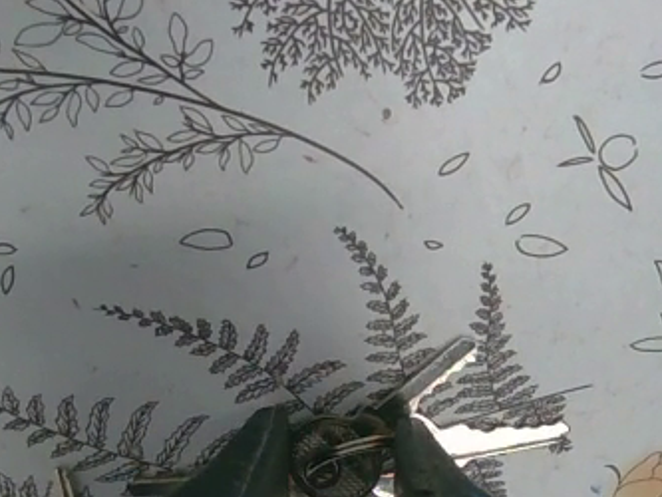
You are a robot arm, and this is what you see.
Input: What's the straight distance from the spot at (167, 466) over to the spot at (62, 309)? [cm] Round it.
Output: 4 cm.
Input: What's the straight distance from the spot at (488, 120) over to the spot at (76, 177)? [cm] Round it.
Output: 7 cm.
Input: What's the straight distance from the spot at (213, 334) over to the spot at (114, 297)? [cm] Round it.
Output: 2 cm.
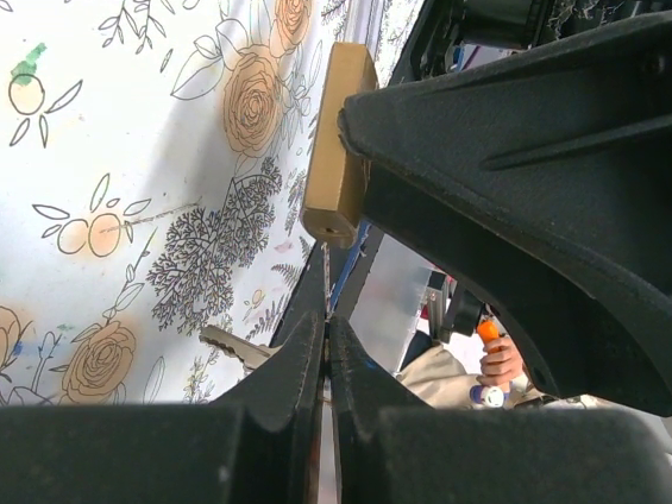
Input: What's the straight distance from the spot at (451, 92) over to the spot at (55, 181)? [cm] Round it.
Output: 10 cm.
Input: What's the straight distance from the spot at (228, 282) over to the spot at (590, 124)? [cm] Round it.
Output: 14 cm.
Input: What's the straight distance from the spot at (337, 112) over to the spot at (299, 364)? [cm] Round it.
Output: 6 cm.
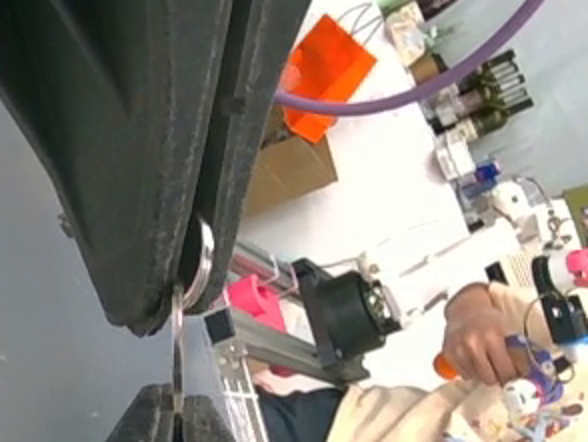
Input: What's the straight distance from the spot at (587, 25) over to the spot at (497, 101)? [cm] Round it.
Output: 35 cm.
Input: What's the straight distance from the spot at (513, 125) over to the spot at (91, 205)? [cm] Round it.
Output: 253 cm.
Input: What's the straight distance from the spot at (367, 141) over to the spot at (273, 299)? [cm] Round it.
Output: 155 cm.
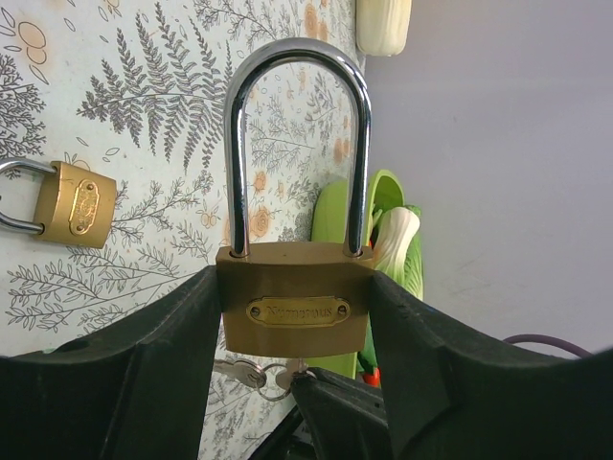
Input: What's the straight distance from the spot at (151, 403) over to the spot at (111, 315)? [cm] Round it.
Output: 15 cm.
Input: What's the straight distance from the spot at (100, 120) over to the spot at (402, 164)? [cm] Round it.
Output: 56 cm.
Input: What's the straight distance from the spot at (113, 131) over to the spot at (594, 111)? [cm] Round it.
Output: 66 cm.
